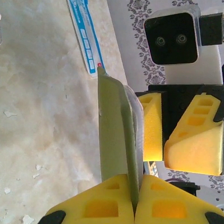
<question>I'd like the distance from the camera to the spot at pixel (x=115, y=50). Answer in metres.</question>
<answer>It's 0.600 m away.</answer>
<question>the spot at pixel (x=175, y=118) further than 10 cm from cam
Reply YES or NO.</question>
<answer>YES.</answer>
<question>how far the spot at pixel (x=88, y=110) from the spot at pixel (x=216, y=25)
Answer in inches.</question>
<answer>Straight line: 11.2 in.</answer>
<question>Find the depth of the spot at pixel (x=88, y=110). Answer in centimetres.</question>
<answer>I'd say 40.7 cm.</answer>
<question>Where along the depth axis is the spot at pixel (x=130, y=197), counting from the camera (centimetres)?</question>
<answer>Approximately 7.2 cm.</answer>
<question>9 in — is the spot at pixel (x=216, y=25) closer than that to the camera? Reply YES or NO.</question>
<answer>YES.</answer>
